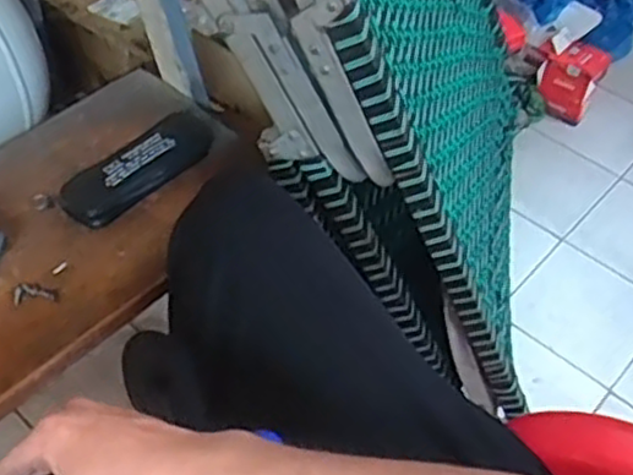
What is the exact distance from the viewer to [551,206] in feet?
4.447

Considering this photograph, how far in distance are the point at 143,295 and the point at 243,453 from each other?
0.335 metres

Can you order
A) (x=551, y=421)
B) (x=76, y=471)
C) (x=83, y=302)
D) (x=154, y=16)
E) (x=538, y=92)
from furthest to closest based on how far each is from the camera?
(x=538, y=92) > (x=154, y=16) > (x=83, y=302) > (x=551, y=421) > (x=76, y=471)

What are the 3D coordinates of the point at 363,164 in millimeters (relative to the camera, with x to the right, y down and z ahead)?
(42, -66, 735)

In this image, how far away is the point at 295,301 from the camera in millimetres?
569

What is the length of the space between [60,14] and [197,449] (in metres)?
1.102

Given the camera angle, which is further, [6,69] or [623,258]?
[623,258]

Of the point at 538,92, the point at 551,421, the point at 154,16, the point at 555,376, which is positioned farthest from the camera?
the point at 538,92

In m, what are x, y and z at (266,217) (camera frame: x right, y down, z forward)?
(-0.038, -0.015, 0.602)

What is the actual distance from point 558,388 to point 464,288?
37.4 cm

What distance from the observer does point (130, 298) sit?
74.6 centimetres

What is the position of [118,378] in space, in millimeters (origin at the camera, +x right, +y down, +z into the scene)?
(-279, 199, 1132)

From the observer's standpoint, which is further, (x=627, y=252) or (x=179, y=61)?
(x=627, y=252)

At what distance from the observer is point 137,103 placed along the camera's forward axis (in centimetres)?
91.7

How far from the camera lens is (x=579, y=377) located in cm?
115.1

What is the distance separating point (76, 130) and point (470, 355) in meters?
0.517

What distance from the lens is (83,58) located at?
138.2 cm

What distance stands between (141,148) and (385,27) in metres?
0.280

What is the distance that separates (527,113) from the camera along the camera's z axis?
1407 millimetres

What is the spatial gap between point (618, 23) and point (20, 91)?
1.180 m

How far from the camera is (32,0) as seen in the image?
132.0 centimetres

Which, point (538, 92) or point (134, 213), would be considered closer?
point (134, 213)

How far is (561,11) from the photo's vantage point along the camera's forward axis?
159.8cm
